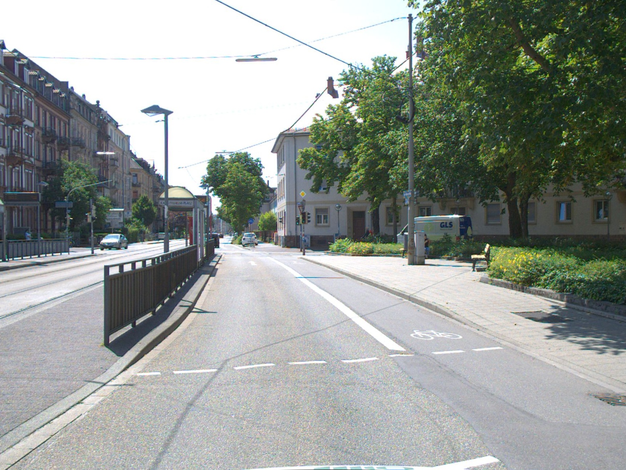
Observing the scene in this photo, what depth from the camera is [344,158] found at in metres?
55.0

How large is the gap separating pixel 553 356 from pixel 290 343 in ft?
11.9

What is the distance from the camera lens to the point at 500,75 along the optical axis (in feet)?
42.4

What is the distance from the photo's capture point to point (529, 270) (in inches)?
581

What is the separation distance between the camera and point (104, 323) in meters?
9.84

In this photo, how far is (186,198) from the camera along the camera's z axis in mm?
23172

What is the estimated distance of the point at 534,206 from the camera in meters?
49.3

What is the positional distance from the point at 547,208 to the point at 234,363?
4510cm

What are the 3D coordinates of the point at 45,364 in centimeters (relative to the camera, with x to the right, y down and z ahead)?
(-298, 137, 714)

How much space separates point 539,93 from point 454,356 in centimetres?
612

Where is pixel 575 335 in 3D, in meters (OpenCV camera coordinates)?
(4.09, 1.49, 9.72)

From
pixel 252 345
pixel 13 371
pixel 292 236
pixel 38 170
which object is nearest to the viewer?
pixel 13 371

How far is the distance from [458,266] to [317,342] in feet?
50.4

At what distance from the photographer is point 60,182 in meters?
69.7

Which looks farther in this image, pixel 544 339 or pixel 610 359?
pixel 544 339

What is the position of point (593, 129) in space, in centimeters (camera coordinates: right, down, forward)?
(694, -250, 1544)

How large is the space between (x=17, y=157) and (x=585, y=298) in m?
59.5

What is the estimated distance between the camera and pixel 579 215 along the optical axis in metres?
46.2

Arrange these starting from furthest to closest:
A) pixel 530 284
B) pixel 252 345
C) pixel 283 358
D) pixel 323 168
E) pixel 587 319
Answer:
pixel 323 168
pixel 530 284
pixel 587 319
pixel 252 345
pixel 283 358

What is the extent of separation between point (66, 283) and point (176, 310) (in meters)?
8.98

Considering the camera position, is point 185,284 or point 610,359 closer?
point 610,359

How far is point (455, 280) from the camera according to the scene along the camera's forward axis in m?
17.8

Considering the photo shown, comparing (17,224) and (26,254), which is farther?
(17,224)
